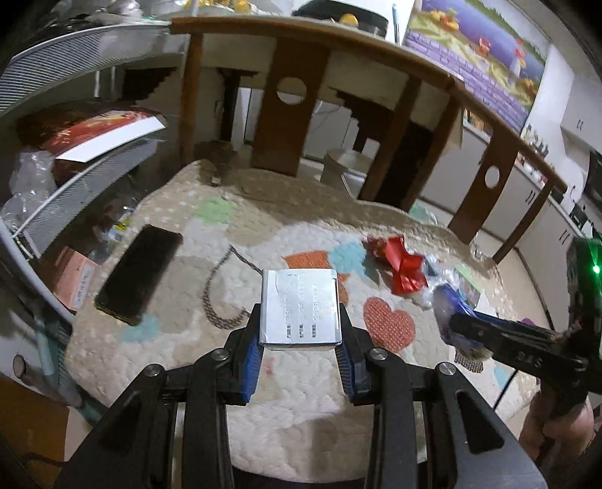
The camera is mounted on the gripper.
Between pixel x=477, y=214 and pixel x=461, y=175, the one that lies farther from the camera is pixel x=461, y=175.
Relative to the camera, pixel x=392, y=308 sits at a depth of 12.8 in.
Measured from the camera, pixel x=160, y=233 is 12.3 in away.
